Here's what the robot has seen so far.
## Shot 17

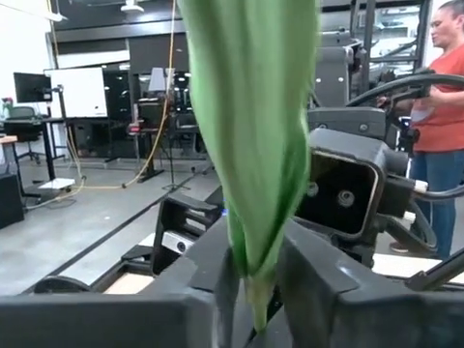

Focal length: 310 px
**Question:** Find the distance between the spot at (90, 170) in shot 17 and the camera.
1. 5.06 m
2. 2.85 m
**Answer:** 1

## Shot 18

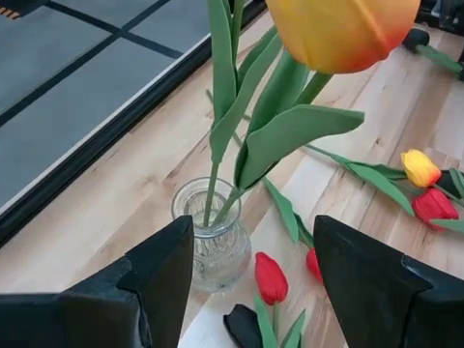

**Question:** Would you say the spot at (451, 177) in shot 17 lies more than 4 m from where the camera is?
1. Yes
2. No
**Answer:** 2

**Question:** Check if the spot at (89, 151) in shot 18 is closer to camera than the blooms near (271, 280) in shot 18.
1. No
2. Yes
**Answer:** 1

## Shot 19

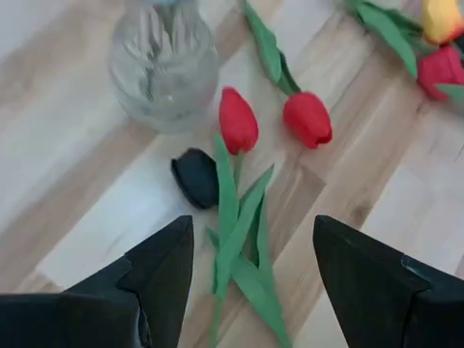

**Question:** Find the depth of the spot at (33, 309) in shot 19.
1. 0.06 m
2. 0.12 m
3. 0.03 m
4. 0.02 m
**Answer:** 3

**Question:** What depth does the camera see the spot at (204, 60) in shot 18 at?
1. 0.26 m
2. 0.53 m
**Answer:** 2

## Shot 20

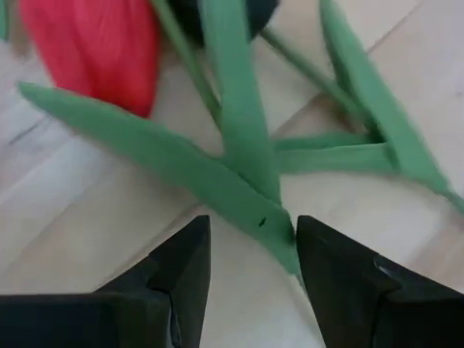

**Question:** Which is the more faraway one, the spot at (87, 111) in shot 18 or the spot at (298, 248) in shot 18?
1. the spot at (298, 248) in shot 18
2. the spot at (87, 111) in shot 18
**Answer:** 2

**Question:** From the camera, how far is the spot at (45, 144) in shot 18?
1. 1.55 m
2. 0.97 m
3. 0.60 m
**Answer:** 1

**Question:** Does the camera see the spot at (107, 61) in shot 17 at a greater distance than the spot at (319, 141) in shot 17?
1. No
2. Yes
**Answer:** 2

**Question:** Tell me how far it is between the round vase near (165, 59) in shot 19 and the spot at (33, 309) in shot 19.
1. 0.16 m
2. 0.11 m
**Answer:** 1

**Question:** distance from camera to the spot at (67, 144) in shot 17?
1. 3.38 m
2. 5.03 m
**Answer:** 2

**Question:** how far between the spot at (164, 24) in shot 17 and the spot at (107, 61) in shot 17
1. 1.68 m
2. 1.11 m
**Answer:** 2

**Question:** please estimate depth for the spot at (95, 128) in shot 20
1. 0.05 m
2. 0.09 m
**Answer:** 2

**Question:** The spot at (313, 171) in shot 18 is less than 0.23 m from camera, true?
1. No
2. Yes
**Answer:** 1

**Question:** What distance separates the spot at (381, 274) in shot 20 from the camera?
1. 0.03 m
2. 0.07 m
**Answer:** 2

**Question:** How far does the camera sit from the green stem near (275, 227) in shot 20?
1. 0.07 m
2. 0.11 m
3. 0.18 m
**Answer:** 2

